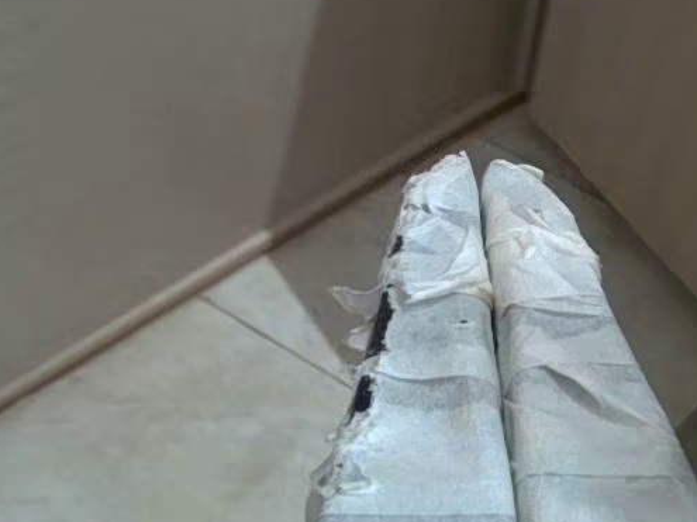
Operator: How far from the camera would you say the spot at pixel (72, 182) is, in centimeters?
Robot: It's 72.2 centimeters away.
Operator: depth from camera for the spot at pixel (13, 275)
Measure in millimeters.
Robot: Somewhere near 778 millimeters.
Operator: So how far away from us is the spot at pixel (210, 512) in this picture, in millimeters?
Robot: Maybe 884 millimeters.
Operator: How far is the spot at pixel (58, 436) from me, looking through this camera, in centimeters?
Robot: It's about 92.6 centimeters away.
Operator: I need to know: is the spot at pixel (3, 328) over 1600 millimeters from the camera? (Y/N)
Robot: N
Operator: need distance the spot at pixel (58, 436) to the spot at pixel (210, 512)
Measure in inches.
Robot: Straight line: 6.9 inches.
